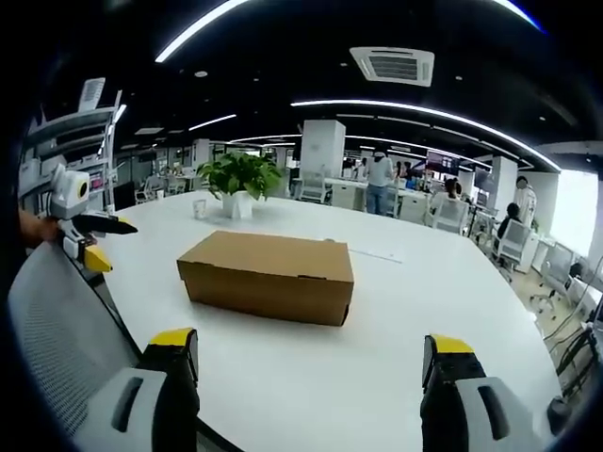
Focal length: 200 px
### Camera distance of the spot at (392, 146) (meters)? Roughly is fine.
5.39 m

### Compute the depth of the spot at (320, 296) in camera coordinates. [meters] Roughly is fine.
0.29 m

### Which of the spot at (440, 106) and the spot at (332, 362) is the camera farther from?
the spot at (440, 106)

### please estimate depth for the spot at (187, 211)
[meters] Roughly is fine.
0.96 m

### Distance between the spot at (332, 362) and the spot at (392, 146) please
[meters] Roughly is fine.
6.58 m

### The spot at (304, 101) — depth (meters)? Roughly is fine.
3.65 m

